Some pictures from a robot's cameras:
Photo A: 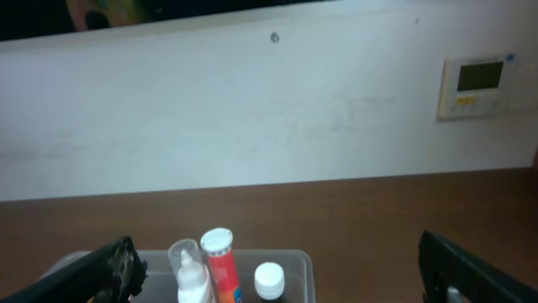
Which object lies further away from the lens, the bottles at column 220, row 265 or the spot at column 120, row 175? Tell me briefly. the spot at column 120, row 175
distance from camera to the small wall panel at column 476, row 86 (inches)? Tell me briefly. 21.7in, roughly.
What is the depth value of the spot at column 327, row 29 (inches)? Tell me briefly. Approximately 21.2in.
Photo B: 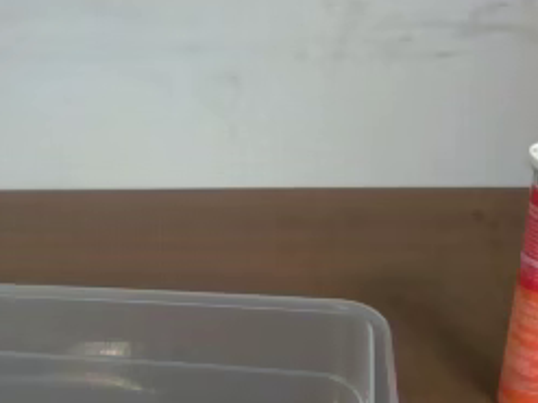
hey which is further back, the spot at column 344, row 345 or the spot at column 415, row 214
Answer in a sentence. My answer is the spot at column 415, row 214.
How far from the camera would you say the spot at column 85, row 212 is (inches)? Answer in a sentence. It's about 23.6in away.
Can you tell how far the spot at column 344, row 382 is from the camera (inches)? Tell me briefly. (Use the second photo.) 10.7in, roughly.
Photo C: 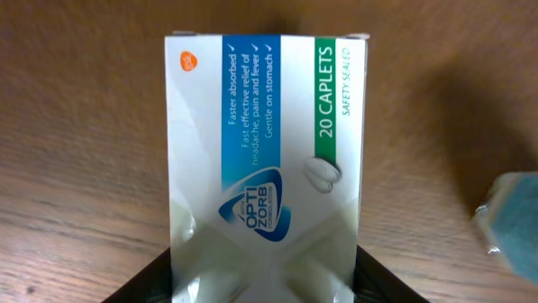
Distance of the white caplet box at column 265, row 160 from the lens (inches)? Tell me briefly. Looks like 2.8in.
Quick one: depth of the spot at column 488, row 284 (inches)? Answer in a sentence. The camera is 4.9in from the spot at column 488, row 284.
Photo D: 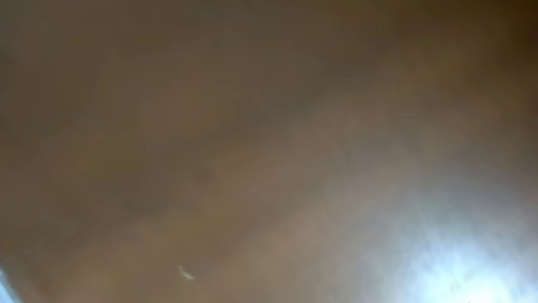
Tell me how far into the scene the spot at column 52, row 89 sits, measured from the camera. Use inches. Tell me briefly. 13.9in, roughly.
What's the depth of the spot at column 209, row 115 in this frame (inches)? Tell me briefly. Somewhere near 14.5in.
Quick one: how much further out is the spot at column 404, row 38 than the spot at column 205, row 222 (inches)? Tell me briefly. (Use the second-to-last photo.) by 1.8in
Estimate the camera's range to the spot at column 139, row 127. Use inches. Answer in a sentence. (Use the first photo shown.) I'd say 25.6in.
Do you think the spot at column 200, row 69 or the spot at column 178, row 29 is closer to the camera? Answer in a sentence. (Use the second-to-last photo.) The spot at column 200, row 69 is closer to the camera.
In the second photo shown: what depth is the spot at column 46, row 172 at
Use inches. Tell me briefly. 25.7in, roughly.
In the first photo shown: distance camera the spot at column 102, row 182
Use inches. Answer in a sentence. The depth is 28.0in.
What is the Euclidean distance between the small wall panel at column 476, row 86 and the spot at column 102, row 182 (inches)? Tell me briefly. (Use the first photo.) Approximately 35.5in.
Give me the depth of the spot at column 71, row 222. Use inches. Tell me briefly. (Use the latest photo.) Maybe 13.9in.
